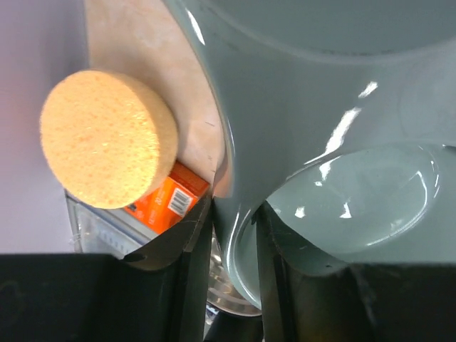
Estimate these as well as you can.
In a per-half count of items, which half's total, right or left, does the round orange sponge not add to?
Right
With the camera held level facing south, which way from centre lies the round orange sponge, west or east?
East
